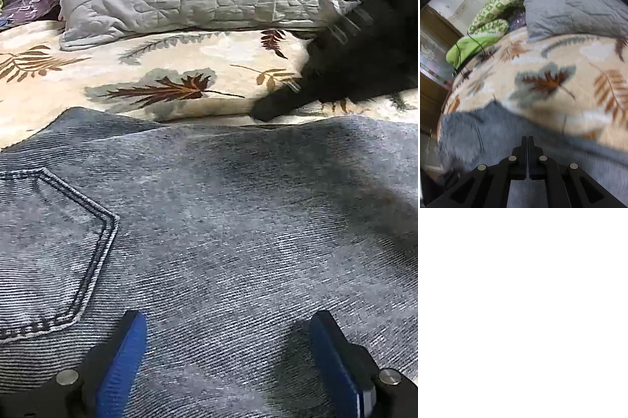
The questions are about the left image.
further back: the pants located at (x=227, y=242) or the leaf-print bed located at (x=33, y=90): leaf-print bed
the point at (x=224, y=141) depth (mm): 204
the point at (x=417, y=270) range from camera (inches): 6
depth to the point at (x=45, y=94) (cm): 29
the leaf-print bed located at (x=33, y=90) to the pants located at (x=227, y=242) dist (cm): 29
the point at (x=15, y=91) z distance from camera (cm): 29
